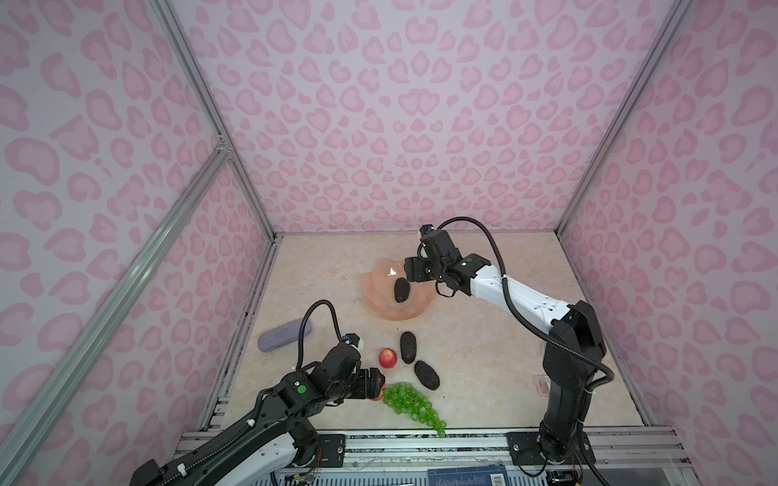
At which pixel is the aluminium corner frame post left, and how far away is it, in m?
(258, 201), 1.132 m
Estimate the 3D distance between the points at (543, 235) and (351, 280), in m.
0.79
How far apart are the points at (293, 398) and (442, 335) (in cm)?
51.5
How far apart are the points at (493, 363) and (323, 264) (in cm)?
67.9
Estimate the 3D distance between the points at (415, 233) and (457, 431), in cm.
71.5
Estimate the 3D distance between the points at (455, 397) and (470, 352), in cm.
14.2
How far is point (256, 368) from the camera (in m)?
0.89
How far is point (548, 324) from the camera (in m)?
0.50
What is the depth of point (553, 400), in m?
0.60
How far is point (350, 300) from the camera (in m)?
1.03
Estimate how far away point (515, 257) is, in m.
1.16
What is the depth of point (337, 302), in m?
1.03
